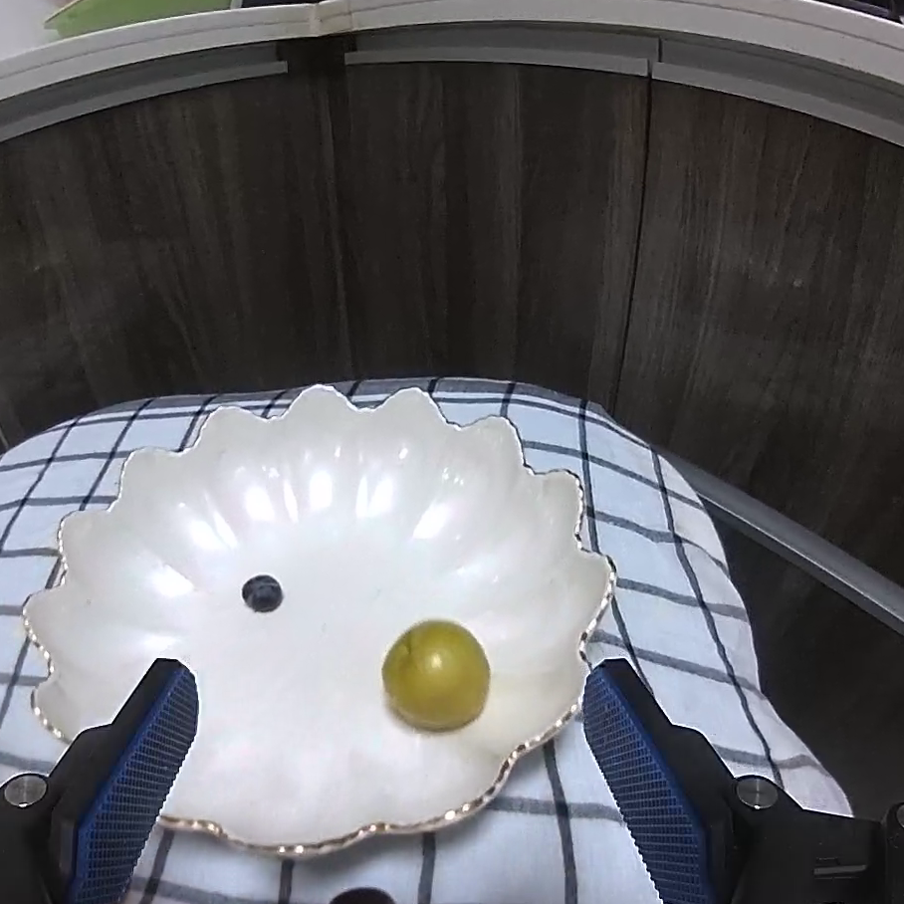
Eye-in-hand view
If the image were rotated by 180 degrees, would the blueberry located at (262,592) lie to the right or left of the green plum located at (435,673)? Right
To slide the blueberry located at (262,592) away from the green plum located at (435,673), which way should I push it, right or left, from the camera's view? Left
